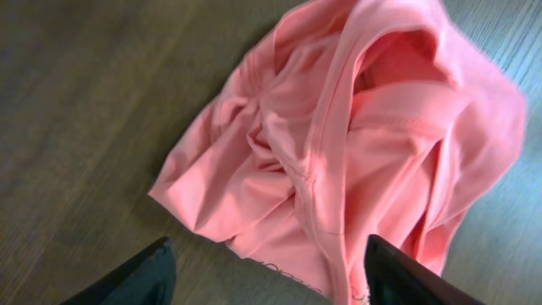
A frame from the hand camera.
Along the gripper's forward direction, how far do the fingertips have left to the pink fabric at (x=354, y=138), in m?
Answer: About 0.051 meters
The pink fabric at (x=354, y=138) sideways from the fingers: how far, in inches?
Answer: Right: 1.6 inches
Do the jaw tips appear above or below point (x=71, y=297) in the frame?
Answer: Above
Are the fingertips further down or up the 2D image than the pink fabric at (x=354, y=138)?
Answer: Down
